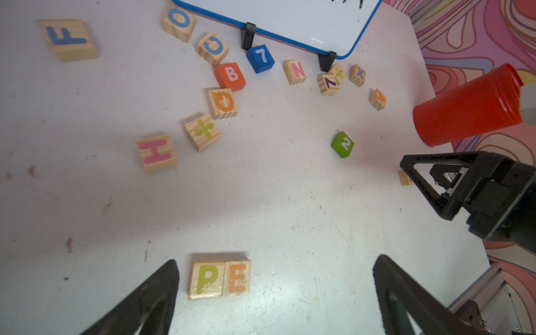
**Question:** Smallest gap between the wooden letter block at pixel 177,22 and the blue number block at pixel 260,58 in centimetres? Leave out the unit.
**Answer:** 7

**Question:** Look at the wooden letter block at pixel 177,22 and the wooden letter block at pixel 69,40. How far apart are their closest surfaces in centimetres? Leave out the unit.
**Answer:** 7

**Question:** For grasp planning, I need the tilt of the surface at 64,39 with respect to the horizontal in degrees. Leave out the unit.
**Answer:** 2

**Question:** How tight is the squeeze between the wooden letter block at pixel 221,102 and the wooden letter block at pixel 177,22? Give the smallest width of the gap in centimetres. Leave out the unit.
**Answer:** 7

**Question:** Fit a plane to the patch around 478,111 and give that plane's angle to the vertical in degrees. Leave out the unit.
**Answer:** 2

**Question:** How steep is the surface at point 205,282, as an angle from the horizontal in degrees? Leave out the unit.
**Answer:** 1

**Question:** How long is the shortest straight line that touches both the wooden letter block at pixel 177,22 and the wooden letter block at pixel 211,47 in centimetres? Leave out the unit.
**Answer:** 1

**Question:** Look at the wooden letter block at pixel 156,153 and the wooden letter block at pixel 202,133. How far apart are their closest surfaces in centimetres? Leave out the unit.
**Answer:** 2

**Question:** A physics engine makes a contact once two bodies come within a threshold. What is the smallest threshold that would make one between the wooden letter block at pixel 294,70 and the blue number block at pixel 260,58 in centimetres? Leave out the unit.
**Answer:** 3

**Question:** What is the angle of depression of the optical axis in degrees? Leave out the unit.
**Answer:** 61

